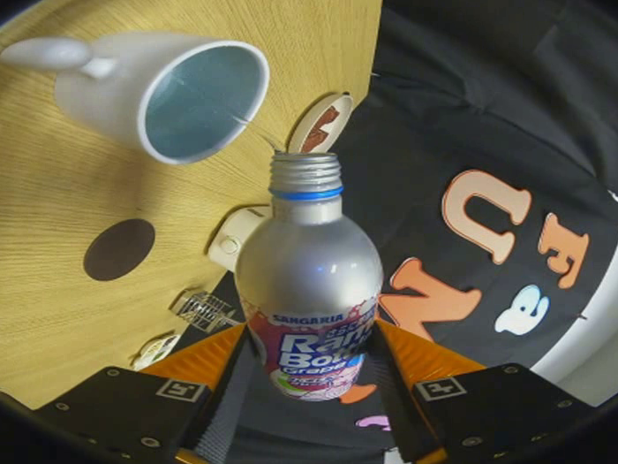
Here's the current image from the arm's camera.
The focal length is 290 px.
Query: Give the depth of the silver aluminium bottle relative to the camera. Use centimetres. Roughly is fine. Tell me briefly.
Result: Depth: 10 cm.
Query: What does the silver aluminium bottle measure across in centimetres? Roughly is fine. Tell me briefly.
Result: About 6 cm, judging by the image.
